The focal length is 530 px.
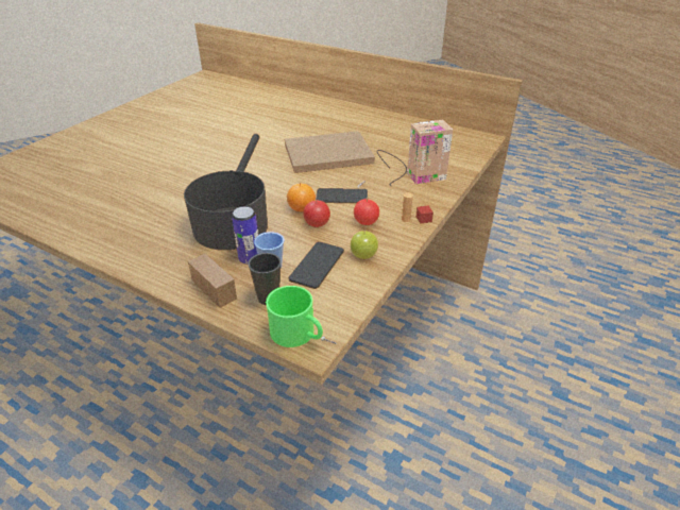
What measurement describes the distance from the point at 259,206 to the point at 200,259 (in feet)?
0.673

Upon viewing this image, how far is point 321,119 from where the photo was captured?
1.917 m

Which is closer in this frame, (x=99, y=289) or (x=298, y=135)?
(x=298, y=135)

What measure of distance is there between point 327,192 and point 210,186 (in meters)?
0.325

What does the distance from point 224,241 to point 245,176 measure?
0.665ft

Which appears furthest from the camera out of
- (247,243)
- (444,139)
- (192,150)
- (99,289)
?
(99,289)

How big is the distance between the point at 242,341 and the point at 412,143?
77.8 centimetres

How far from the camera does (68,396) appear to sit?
1806 millimetres

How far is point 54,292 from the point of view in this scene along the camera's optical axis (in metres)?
2.226

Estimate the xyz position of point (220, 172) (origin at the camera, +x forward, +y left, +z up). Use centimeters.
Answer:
(138.5, 31.4, 21.6)

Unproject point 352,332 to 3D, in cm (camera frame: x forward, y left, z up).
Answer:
(108.5, -2.5, -15.9)

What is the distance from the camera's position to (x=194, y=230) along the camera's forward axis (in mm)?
1305

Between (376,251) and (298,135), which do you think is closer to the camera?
(376,251)

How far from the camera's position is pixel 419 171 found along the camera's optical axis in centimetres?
152.7

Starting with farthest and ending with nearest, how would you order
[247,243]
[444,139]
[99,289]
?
[99,289] → [444,139] → [247,243]

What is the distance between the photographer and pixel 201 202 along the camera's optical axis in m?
1.392

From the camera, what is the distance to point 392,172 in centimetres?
160.7

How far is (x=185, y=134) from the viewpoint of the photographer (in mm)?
1825

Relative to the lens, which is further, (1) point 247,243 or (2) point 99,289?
(2) point 99,289

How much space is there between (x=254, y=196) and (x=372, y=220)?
32.4 centimetres

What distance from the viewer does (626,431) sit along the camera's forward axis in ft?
5.543

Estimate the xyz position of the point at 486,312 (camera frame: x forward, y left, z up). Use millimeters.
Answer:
(2119, -587, -233)

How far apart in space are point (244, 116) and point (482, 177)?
90.3 centimetres
